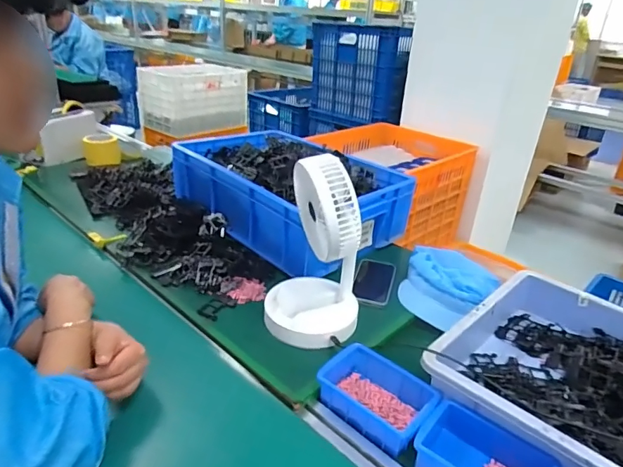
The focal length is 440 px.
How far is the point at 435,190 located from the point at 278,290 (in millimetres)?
891

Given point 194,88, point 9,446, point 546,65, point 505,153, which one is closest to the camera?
point 9,446

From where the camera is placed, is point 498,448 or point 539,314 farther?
point 539,314

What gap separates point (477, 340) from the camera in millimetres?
756

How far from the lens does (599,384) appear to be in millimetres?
643

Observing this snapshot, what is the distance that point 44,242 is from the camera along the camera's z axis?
0.936 meters

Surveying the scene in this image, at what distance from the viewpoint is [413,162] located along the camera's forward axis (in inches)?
68.65

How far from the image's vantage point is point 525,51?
1.682 meters

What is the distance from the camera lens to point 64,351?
0.576m

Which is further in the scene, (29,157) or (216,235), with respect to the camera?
(29,157)

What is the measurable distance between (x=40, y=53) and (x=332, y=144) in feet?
4.620

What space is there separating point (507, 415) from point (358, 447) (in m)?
0.194

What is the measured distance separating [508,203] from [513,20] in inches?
31.56

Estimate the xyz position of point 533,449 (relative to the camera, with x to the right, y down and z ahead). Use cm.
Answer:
(26.7, 26.0, 53.2)

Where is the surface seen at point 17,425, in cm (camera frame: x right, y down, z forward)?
(-28.4, 18.5, 42.8)

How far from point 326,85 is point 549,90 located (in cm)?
91.3

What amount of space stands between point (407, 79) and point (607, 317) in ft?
3.994

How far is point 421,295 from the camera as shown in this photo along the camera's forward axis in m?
0.820

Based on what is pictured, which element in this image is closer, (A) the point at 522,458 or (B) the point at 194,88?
(A) the point at 522,458

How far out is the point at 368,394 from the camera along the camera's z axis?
2.098 feet

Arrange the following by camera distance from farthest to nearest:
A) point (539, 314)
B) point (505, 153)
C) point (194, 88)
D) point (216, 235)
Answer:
point (194, 88)
point (505, 153)
point (216, 235)
point (539, 314)

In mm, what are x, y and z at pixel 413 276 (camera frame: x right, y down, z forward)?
(195, 83, 848)

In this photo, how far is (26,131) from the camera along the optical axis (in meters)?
0.478
